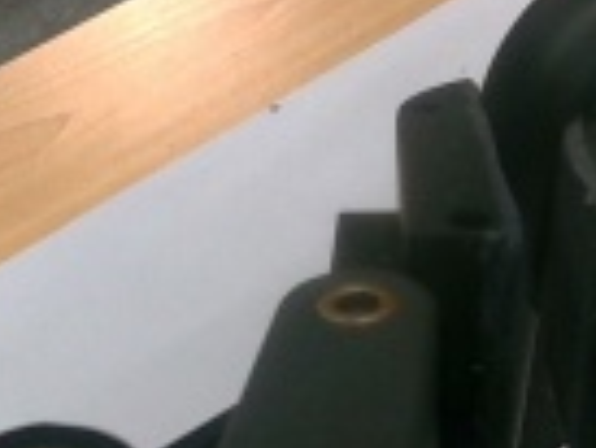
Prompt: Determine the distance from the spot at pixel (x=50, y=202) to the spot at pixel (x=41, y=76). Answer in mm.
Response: Approximately 59 millimetres.

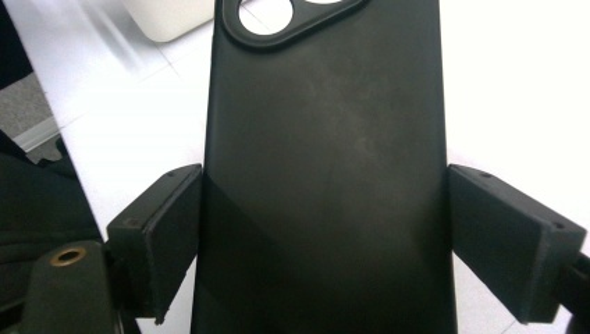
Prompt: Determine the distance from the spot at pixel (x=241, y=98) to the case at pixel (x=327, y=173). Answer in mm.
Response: Approximately 31 millimetres.

